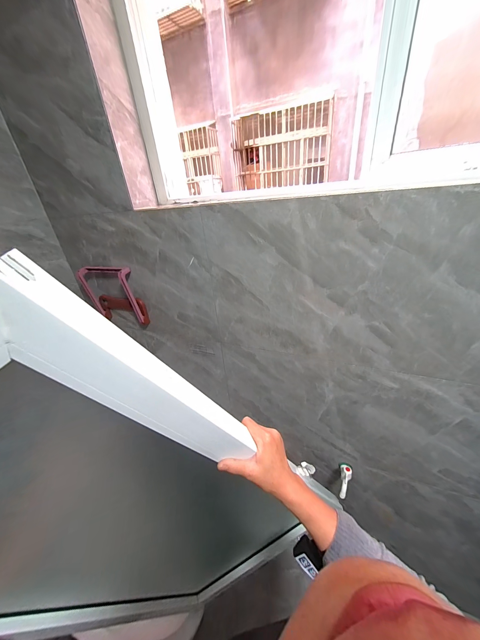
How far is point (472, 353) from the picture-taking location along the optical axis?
0.520m

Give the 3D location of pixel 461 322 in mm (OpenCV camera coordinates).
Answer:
(461, 5, 495)

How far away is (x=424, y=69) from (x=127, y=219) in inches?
29.55

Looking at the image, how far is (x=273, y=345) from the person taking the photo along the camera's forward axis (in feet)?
2.278

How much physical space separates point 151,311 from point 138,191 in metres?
0.367

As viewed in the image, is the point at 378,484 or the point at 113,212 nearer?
the point at 113,212

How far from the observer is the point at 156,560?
0.810m

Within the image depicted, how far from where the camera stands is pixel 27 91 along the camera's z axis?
2.062 ft

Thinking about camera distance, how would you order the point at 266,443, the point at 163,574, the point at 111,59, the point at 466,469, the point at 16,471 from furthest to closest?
1. the point at 163,574
2. the point at 466,469
3. the point at 111,59
4. the point at 16,471
5. the point at 266,443

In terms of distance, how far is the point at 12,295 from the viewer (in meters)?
0.160

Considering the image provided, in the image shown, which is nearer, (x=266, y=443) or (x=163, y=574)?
(x=266, y=443)

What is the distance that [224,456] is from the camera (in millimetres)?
348

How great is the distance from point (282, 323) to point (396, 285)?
0.273 metres

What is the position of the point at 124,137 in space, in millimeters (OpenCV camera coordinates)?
(-300, -474, 616)

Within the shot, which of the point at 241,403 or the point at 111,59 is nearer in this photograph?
the point at 111,59

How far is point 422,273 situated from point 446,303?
0.084m

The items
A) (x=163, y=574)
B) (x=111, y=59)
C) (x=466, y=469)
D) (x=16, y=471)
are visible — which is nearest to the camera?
(x=16, y=471)

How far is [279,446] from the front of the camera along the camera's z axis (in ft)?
1.290

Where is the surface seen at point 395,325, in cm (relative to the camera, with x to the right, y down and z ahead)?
(35.4, 1.2, 54.2)

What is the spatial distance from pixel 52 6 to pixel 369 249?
83.4 cm

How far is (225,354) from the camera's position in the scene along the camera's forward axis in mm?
783

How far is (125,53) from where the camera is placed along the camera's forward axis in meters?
0.584

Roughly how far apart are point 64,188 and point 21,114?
0.201 meters
